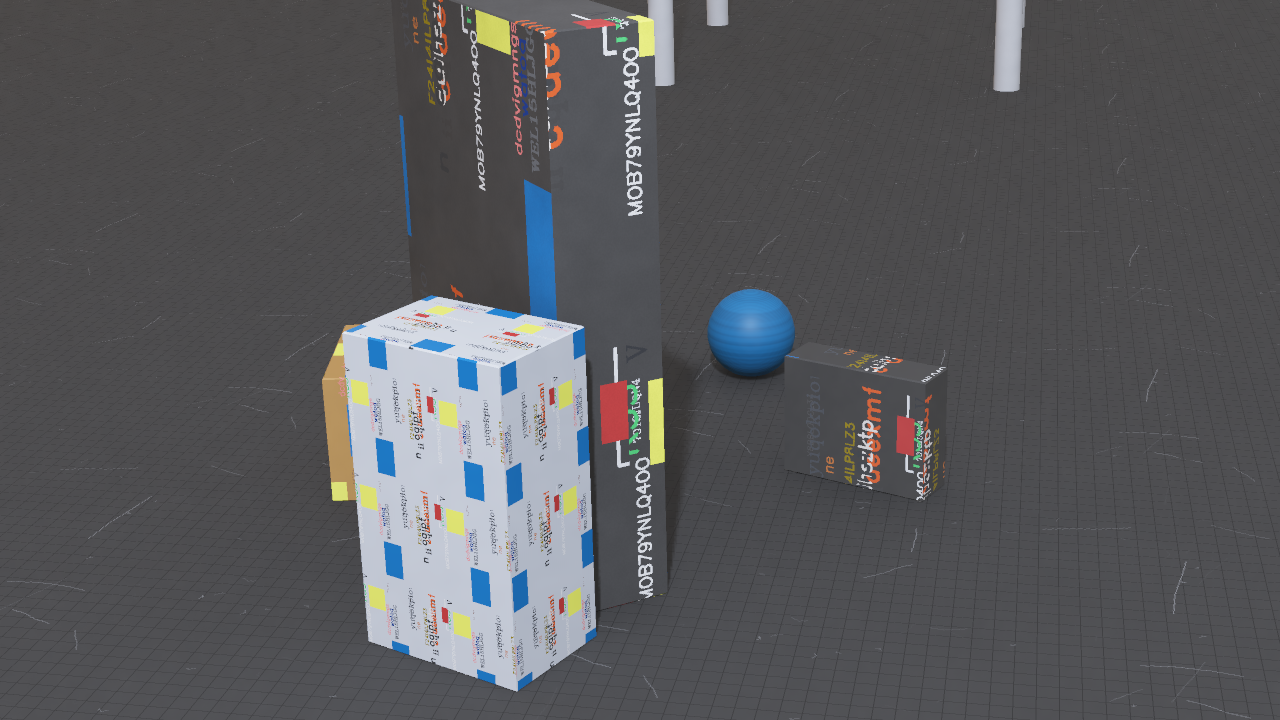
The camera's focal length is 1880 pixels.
Query: What's the distance from my viewpoint to the ball near (x=751, y=332)? Tell me briefly.
Result: Roughly 1.189 m.
Query: What distance separates the box near (x=473, y=487) from the camera? Tell me briefly.
Result: I'd say 0.825 m.
Query: For this photo, is pixel (x=998, y=5) or pixel (x=200, y=627) closer to the camera? Tell me briefly.
Result: Looks like pixel (x=200, y=627).
Query: Can you tell how far pixel (x=386, y=377) is from the camera? Tell me briefly.
Result: 0.836 m, roughly.
Query: Given pixel (x=1014, y=179) and pixel (x=1080, y=391), return the one farther from the camera. Tell me briefly.
Result: pixel (x=1014, y=179)
Query: How distant is the ball near (x=751, y=332) from the box near (x=473, y=487)? Tell me briefly.
Result: The distance is about 0.398 m.
Query: How far is pixel (x=472, y=110) from me, looking through this camera? Tell me briefly.
Result: It's 0.907 m away.
